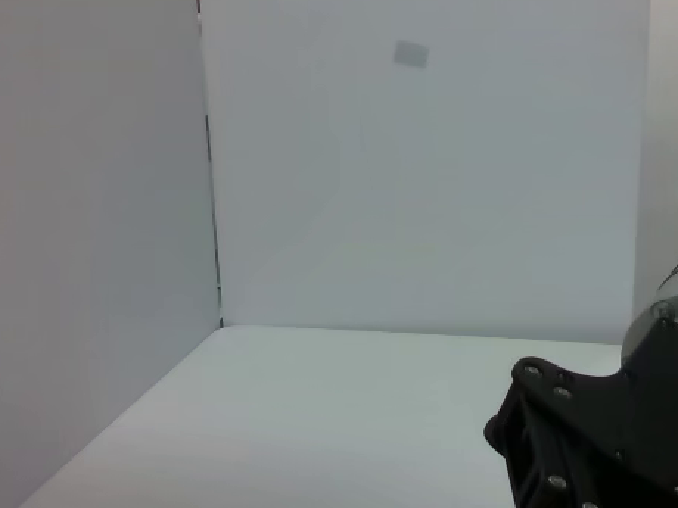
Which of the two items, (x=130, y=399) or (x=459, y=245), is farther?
(x=459, y=245)

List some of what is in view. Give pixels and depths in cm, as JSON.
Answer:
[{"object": "side wall", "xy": [36, 202], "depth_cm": 59.6}]

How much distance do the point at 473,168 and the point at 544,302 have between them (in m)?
0.14

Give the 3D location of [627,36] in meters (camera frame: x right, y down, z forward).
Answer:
(0.244, -0.185, 0.769)

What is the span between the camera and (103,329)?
0.68 metres

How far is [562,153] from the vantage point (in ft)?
2.64

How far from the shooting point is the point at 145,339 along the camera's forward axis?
749mm

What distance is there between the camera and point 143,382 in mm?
746

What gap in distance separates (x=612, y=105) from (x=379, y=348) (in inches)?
11.70

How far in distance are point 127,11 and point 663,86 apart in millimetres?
709

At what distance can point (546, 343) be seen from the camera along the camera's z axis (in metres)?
0.82

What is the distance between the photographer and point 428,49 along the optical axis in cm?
81.0

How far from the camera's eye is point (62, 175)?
62.8 centimetres

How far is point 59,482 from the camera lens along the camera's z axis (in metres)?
0.60

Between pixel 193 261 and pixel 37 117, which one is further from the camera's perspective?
pixel 193 261

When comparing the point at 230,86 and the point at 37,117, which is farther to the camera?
the point at 230,86

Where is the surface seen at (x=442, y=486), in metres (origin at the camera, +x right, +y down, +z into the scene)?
(0.067, 0.151, 0.580)

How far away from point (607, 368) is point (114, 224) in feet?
1.38
